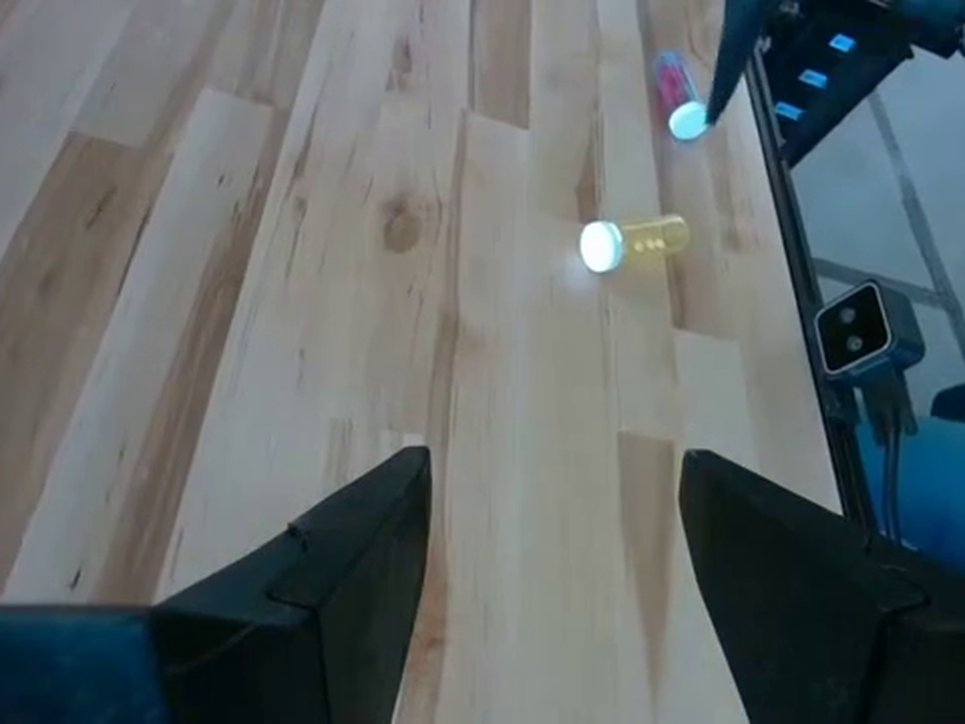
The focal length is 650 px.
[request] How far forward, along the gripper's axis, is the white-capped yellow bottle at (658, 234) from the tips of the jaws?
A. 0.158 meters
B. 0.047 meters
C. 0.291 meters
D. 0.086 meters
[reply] C
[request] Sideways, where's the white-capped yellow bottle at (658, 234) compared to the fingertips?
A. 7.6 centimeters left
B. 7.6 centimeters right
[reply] B
